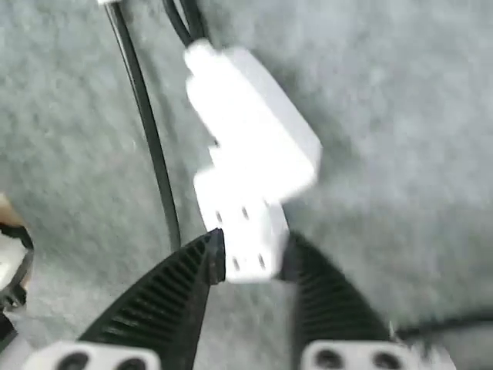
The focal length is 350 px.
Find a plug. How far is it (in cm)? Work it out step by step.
Pixel: (266, 139)
Endpoints: (216, 139), (283, 91)
Span in the image = √((283 - 216)² + (139 - 91)²) = 82 px
Physical span ≈ 2.9 cm
Distance = focal length · physical span / span in the image = 350 · 2.9 / 82 = 12.4 cm
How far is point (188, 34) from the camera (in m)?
0.129
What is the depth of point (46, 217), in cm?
20.3
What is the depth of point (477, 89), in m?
0.116
